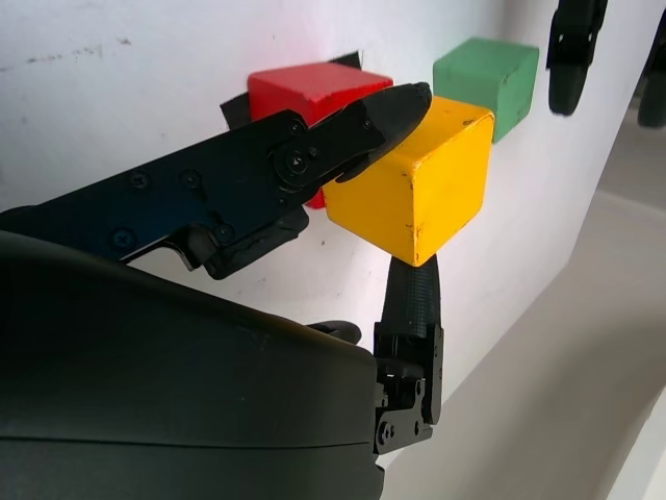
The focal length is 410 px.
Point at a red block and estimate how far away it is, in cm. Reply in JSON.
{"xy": [311, 84], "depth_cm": 16.1}
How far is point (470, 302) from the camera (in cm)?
56.9
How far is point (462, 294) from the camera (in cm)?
53.0
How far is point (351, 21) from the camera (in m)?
0.205
